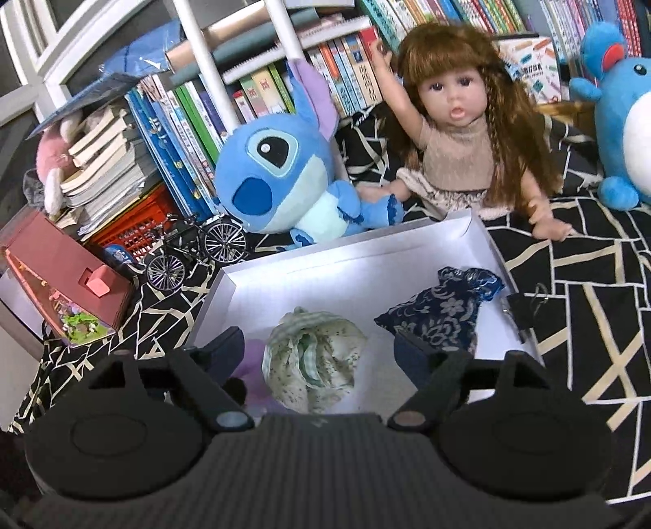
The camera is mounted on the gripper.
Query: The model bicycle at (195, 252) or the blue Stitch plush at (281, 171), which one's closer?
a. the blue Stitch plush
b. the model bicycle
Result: a
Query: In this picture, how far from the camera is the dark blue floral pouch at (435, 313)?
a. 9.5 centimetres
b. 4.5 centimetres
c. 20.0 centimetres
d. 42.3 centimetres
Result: c
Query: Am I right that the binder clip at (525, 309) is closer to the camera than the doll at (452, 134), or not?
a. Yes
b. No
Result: a
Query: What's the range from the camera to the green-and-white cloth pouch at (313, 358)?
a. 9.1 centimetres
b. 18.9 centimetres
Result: b
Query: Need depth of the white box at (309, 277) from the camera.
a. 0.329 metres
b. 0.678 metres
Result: a
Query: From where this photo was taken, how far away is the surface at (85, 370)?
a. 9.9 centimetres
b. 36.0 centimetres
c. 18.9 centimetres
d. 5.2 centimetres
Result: b
